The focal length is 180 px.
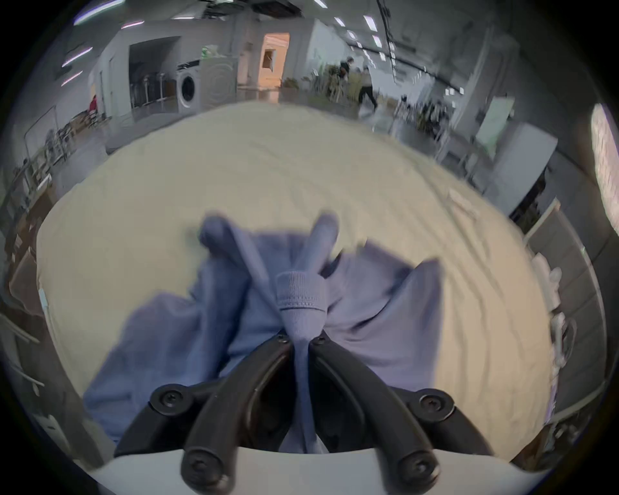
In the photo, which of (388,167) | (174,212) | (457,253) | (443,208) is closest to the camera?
(174,212)

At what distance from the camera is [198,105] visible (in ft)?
4.555

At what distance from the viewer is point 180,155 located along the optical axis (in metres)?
0.292

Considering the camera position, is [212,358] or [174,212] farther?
[174,212]

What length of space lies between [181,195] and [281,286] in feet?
0.761

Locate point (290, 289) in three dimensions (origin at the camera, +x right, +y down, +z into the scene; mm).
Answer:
(-11, 24, 102)

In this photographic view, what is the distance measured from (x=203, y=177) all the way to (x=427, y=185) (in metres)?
0.534

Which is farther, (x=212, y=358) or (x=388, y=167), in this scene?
(x=388, y=167)

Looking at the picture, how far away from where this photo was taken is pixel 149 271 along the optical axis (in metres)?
0.149

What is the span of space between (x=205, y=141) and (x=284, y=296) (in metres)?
0.436

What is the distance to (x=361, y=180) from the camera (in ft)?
1.094

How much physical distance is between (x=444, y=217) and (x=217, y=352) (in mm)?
462

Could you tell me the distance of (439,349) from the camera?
15.8 centimetres

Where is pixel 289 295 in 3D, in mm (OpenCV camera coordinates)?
(-11, 26, 101)

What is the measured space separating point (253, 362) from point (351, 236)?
0.196 m

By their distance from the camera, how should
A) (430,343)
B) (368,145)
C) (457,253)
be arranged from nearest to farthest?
1. (430,343)
2. (457,253)
3. (368,145)

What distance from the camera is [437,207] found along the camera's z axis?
0.358 m

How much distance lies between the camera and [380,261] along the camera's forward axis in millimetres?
204

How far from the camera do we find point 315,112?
2.234 ft

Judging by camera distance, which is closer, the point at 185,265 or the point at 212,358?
the point at 212,358

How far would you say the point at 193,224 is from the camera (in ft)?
0.648

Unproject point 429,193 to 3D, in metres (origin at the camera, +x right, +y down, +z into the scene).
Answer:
(0.309, -0.143, 0.394)

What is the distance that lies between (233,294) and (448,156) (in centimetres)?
553.2
